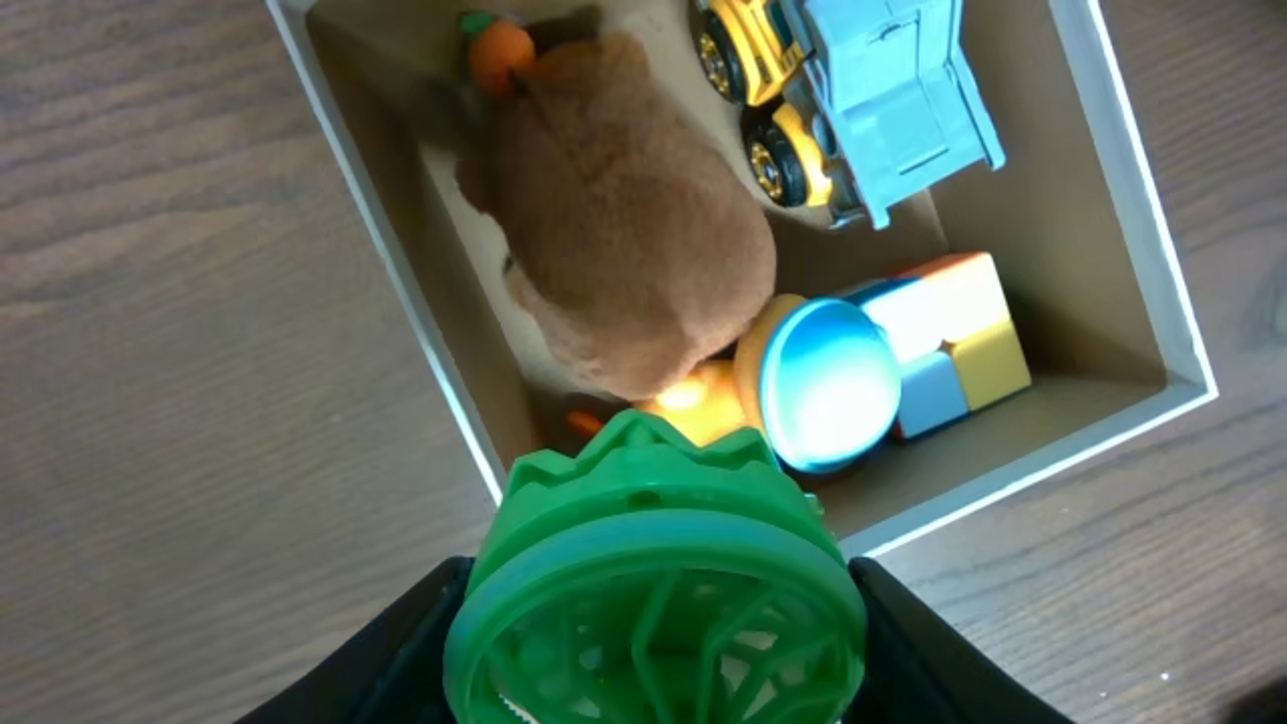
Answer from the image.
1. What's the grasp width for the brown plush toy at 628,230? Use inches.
2.8 in
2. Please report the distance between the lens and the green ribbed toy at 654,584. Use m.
0.071 m
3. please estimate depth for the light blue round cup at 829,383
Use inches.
7.5 in
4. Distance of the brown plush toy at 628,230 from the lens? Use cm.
17.5 cm
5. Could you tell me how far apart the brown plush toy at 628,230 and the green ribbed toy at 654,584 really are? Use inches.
4.7 in
